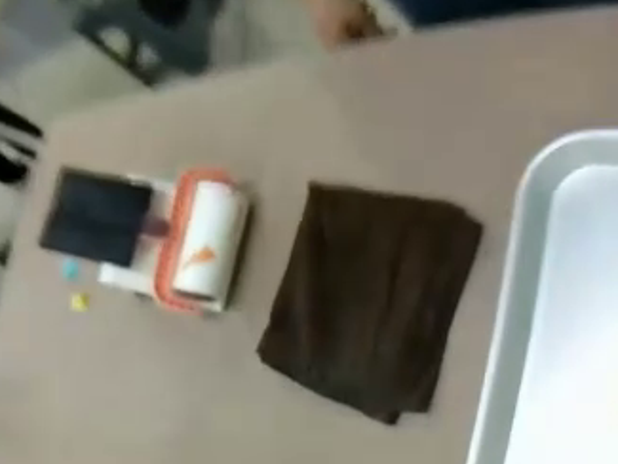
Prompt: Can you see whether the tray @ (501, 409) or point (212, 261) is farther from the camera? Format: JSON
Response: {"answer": "point (212, 261)"}

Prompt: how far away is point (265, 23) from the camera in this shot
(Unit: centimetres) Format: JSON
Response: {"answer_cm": 211.5}

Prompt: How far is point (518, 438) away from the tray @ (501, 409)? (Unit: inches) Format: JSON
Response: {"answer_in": 0.9}

